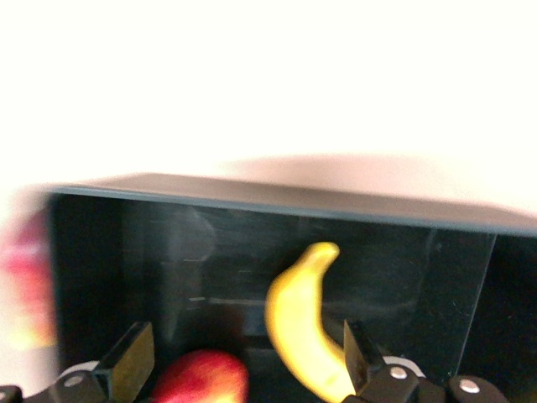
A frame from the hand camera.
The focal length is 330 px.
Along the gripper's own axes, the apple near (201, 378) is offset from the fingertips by 44 millimetres to the left, 81 millimetres down and 83 millimetres forward.
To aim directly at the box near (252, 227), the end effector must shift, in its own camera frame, up.
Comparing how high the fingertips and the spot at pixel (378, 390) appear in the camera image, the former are higher.
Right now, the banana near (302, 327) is 106 millimetres from the gripper tips.
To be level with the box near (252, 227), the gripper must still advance 98 millimetres.
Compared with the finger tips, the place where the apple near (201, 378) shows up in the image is lower.
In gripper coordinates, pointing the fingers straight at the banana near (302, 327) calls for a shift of 35 millimetres to the right and 43 millimetres down.
